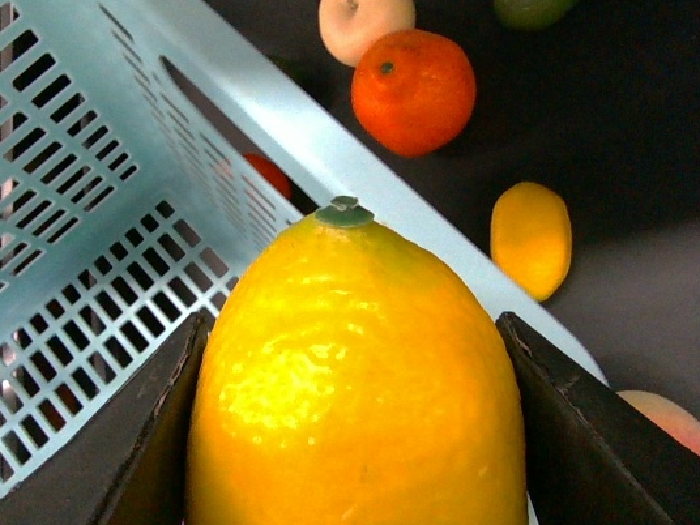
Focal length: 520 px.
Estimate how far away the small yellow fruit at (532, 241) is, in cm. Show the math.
Physical size ≈ 5.1 cm
Opposite edges: (490, 241), (572, 241)
Apparent size = 572 - 490 = 82 px
Depth = focal length × physical size / apparent size = 520 × 5.1 / 82 = 32.3 cm
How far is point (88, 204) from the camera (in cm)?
31.9
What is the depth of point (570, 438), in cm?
7.3
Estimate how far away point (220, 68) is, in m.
0.156
